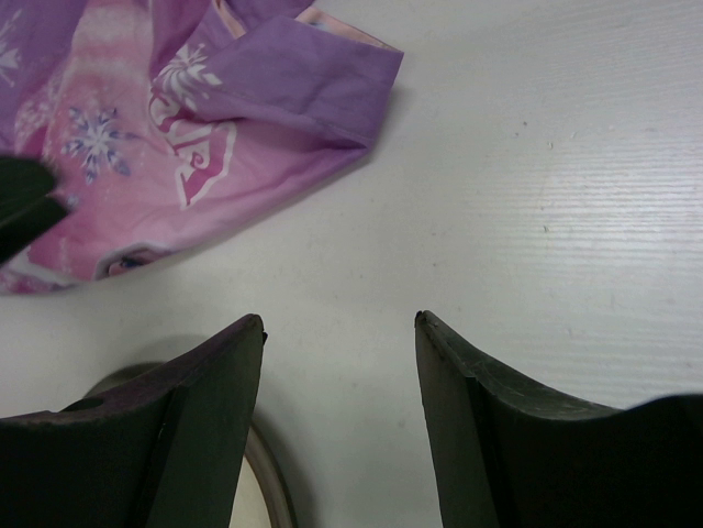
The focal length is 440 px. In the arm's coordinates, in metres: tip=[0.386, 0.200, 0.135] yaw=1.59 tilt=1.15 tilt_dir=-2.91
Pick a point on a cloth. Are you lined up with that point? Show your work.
Cloth: pixel (189, 77)
Going straight down, the gripper lands at: (420, 338)
Offset right in the image ≈ -0.113 m
Offset up in the image ≈ 0.153 m
Image right, in the arm's axes = (cos(yaw), sin(yaw)) = (cos(1.59), sin(1.59)) = (-0.019, 1.000)
Image up, in the arm's axes = (-sin(yaw), cos(yaw)) = (-1.000, -0.019)
Move = offset right · image right + offset up · image up = -0.113 · (-0.019, 1.000) + 0.153 · (-1.000, -0.019) = (-0.151, -0.116) m
Target = tip + move = (0.386, 0.200) + (-0.151, -0.116) = (0.235, 0.084) m
Distance to move = √((-0.151)² + (-0.116)²) = 0.190 m
Lined up (within 0.02 m)? 0.190 ≥ 0.02, so no
